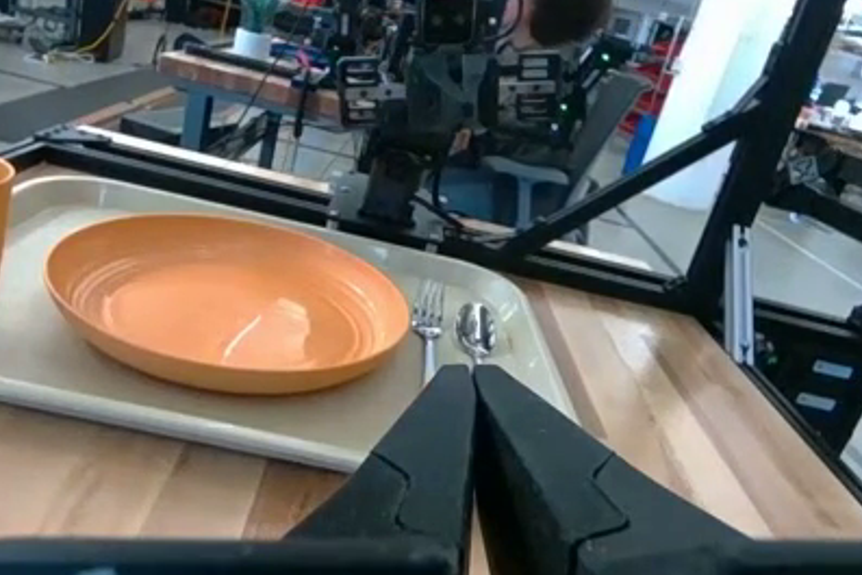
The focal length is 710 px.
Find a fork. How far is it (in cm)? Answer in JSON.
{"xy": [431, 294], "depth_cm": 64.3}
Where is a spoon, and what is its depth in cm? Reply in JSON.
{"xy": [474, 317], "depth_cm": 60.9}
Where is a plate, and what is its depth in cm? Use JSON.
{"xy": [222, 302], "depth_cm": 52.1}
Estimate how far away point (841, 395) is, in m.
0.844
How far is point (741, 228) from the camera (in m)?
0.759
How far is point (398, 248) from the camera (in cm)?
69.2
